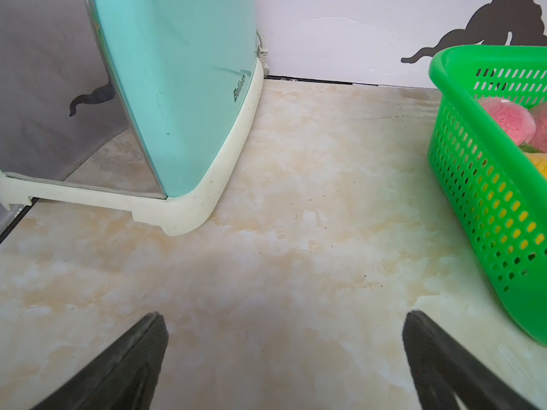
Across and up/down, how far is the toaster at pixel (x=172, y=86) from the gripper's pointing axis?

61 mm left, 71 mm up

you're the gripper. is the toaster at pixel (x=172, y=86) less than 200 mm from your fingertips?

yes

